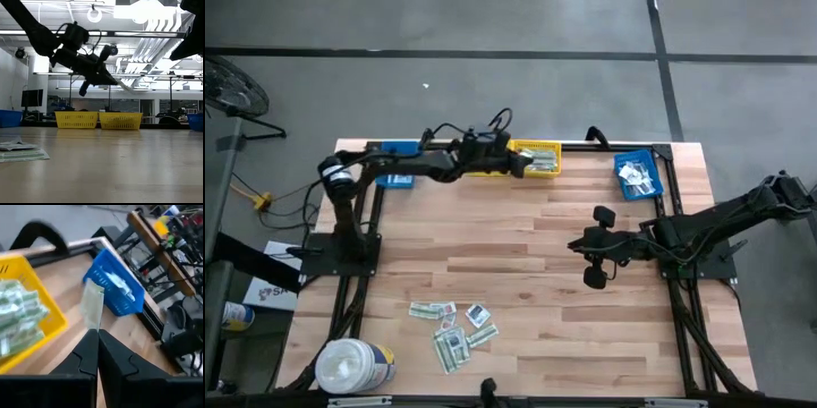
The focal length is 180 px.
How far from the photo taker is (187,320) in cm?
66.5

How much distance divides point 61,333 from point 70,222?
7.196 feet

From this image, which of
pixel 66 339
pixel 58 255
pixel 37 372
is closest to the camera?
pixel 37 372

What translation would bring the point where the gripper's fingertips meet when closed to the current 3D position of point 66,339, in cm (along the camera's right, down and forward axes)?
(-5.2, 3.2, 17.2)

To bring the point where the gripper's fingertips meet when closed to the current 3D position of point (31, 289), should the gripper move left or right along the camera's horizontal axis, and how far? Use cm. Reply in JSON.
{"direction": "left", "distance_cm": 8.5}

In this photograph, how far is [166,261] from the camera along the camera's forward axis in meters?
1.485

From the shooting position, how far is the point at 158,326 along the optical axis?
53.8 cm

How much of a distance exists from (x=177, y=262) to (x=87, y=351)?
1565 millimetres

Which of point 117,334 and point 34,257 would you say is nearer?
point 34,257

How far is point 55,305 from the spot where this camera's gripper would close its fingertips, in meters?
0.127

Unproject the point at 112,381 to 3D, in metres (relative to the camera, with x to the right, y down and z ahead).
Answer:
(0.004, 0.029, 0.072)

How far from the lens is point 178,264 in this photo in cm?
148.4

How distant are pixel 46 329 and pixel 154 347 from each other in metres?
0.339

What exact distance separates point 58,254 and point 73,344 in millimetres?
184

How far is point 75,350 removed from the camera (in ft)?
0.247

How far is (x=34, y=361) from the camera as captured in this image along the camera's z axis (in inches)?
8.82

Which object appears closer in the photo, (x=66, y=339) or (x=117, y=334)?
(x=66, y=339)

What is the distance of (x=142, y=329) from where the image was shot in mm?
488

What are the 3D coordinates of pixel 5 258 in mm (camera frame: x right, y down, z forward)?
(-109, -55, 196)

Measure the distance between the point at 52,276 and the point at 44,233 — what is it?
8.5cm

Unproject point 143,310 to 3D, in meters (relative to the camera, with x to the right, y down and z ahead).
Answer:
(0.110, 0.010, 0.506)

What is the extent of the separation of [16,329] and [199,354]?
1.874ft

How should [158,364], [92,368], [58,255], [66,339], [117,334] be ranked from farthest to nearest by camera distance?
1. [158,364]
2. [117,334]
3. [58,255]
4. [66,339]
5. [92,368]

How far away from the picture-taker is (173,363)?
52.3 centimetres

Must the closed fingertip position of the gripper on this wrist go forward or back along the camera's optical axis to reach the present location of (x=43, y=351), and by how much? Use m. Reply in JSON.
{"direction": "forward", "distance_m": 0.130}

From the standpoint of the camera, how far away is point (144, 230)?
1430 mm

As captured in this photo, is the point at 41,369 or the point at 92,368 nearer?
the point at 92,368
